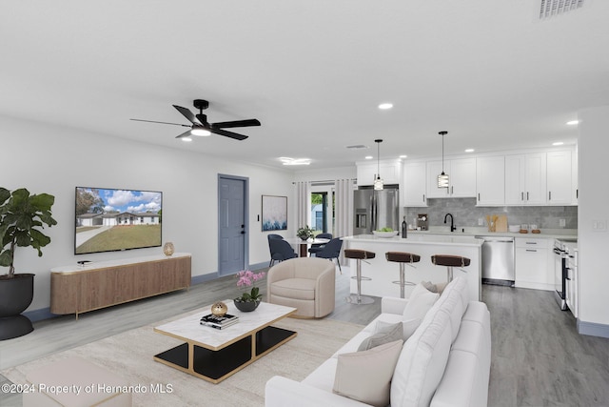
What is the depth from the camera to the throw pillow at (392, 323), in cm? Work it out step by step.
Edge pixels: (374, 325), (418, 326)
Real span across the line of sight ~ 27.9 cm
Apparent span = sqrt((418 - 374)**2 + (326 - 325)**2) = 44 px
Focal length ~ 340 px
Depth = focal length * real span / apparent span = 340 * 27.9 / 44 = 215.6 cm
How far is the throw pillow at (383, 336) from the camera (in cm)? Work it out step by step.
Edge pixels: (357, 347), (403, 334)
Real span across the line of sight ~ 27.0 cm
Apparent span = sqrt((403 - 357)**2 + (347 - 334)**2) = 48 px
Depth = focal length * real span / apparent span = 340 * 27.0 / 48 = 191.2 cm
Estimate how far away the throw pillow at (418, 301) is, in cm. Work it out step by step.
Edge pixels: (423, 284), (404, 317)
Real span across the line of sight ~ 29.5 cm
Apparent span = sqrt((423 - 404)**2 + (317 - 284)**2) = 38 px
Depth = focal length * real span / apparent span = 340 * 29.5 / 38 = 263.9 cm
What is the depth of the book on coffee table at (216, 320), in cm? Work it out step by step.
Edge pixels: (199, 321), (237, 321)
Real span across the line of sight ~ 35.2 cm
Apparent span = 237 - 199 = 38 px
Depth = focal length * real span / apparent span = 340 * 35.2 / 38 = 314.9 cm
